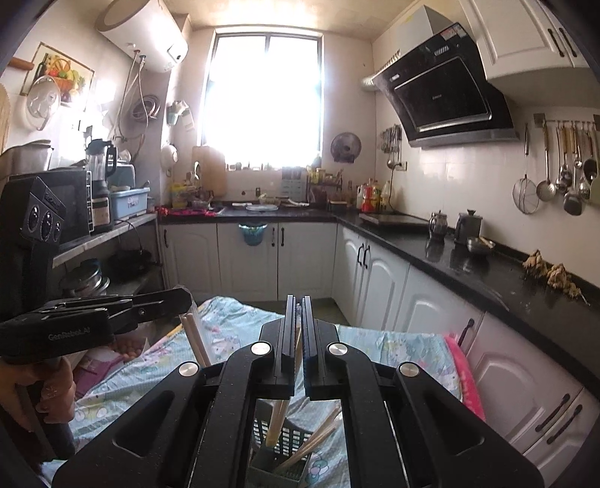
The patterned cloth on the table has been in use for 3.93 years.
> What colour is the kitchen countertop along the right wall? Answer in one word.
Black
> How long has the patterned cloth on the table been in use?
3.93 years
> What's the range from the camera to the basket we see loose chopsticks located at 318,435?
approximately 0.19m
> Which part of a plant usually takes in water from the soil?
The roots
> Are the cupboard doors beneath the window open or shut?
The cupboard doors beneath the window are shut.
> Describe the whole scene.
This is a kitchen with white cabinets, dark counters and a bright window at the far end. A table with a patterned cloth stands in front, with a gripper reaching over a basket of thin sticks. Utensils hang on the right wall, and appliances sit on shelves to the left.
> Point 455,180 to the basket we see loose chopsticks located at 318,435, how far?
approximately 1.42m
